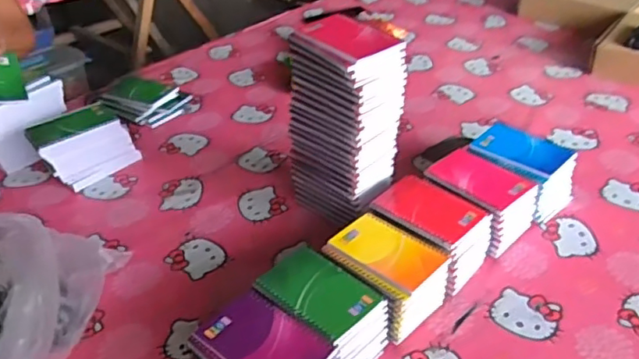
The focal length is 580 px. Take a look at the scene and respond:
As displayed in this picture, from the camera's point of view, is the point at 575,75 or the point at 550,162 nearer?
the point at 550,162

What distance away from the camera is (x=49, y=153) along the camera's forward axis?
955 mm

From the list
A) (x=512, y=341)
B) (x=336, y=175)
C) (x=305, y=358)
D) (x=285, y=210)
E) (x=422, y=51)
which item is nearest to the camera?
(x=305, y=358)

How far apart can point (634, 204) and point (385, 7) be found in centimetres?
100.1

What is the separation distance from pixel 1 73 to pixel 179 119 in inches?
12.87

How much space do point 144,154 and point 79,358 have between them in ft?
1.522

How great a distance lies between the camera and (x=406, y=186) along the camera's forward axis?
2.725 feet

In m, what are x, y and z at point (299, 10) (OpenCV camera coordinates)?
(-0.058, -0.502, 1.724)

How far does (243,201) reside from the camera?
957 mm

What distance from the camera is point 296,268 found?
0.704 meters

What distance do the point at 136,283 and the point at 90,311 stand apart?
78 mm

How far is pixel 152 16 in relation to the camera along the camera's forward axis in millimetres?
2688

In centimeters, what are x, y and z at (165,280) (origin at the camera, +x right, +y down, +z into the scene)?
(-21.7, 14.2, 81.6)

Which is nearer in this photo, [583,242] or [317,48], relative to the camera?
[317,48]

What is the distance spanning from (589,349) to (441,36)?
3.169 ft

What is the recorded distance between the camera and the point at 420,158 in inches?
40.55

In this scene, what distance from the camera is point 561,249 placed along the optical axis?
2.744 ft

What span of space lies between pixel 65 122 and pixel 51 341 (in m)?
0.429

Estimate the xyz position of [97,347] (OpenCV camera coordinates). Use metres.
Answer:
(-0.279, 0.211, 0.730)

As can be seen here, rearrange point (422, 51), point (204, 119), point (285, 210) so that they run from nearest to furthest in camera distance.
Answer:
point (285, 210)
point (204, 119)
point (422, 51)

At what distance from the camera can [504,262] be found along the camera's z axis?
0.817 metres

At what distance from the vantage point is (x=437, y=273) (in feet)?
2.336

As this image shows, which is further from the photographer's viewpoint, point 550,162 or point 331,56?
point 550,162
